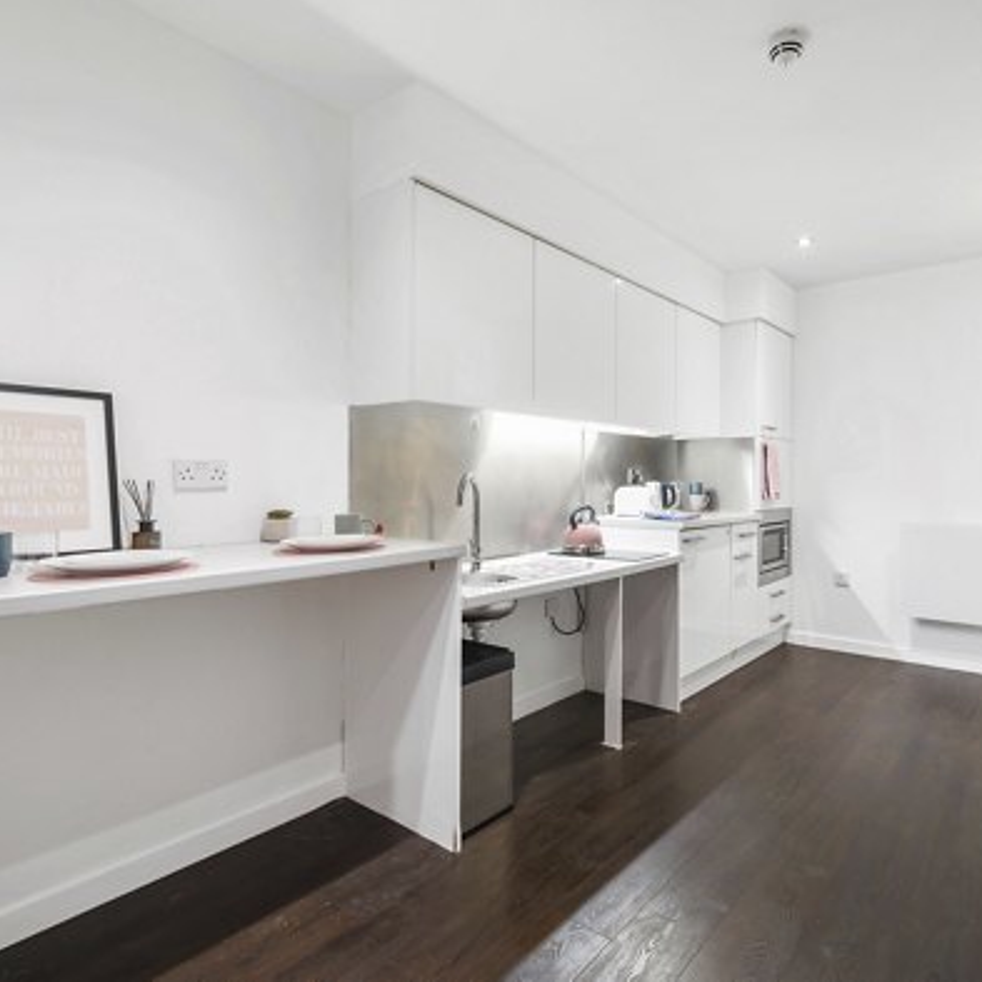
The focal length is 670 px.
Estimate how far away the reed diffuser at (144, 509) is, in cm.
195.6
